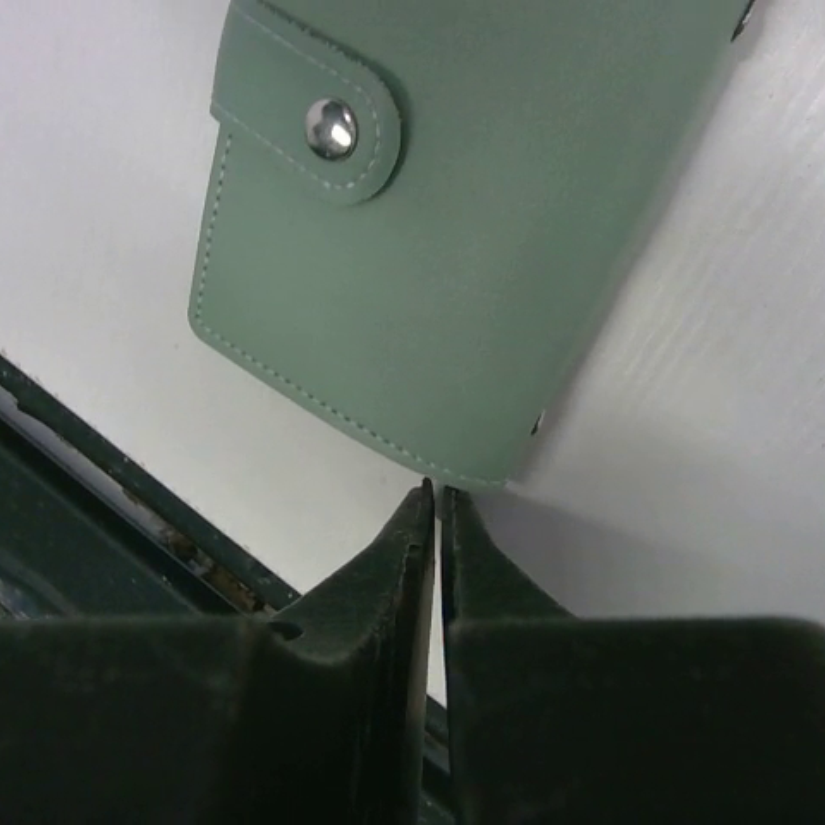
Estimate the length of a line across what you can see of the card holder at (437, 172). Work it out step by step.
Real span: about 7.6 cm
Opposite edges: (216, 62), (623, 255)
Span in pixels = sqrt((623 - 216)^2 + (255 - 62)^2) = 450 px
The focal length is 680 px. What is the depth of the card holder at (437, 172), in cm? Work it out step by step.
Depth = focal length * real span / span in pixels = 680 * 7.6 / 450 = 11.5 cm
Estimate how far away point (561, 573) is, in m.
0.15
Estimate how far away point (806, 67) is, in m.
0.10
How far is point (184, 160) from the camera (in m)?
0.15
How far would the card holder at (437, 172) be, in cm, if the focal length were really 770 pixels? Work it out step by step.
Depth = focal length * real span / span in pixels = 770 * 7.6 / 450 = 13.0 cm
